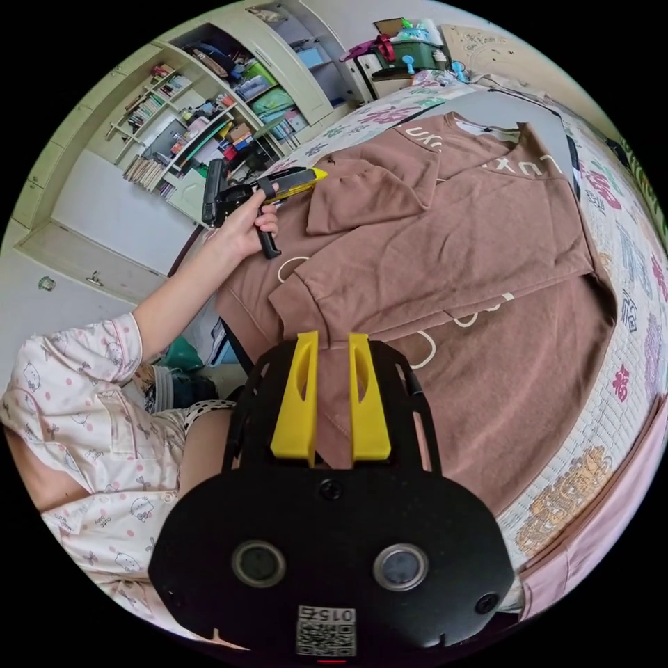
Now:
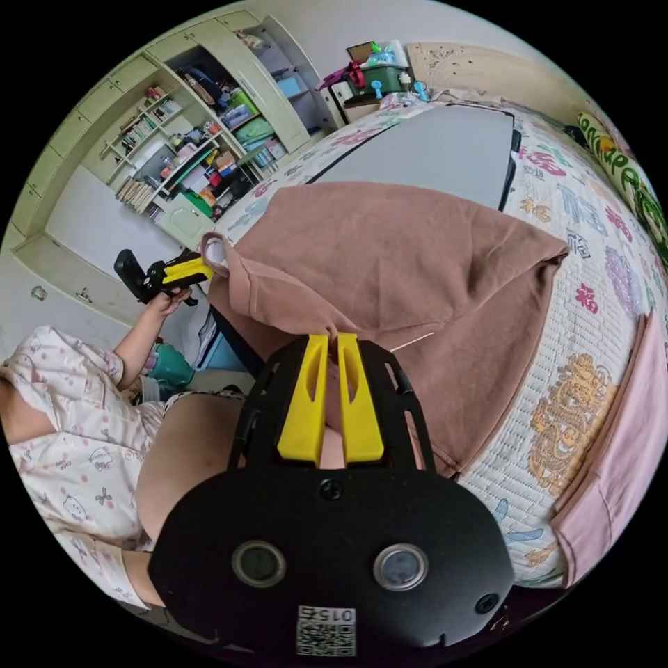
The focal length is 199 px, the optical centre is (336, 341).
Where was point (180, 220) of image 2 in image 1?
[193, 197]
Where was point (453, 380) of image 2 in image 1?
[479, 469]
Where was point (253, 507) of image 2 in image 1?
on the gripper
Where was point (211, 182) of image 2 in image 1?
[225, 156]
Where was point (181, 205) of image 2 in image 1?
[193, 181]
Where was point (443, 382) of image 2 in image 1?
[470, 470]
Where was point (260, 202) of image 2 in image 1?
hidden
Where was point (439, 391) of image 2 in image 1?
[464, 478]
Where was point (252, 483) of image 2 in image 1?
on the gripper
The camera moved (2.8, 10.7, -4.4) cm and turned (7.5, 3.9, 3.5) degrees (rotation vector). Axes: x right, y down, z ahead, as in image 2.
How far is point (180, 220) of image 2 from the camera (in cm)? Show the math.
Same point in image 1: (193, 197)
Lens distortion: too large to triangulate
Depth ≈ 155.1 cm
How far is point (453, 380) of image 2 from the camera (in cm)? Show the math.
Same point in image 1: (479, 469)
Lens distortion: too large to triangulate
Depth ≈ 19.0 cm
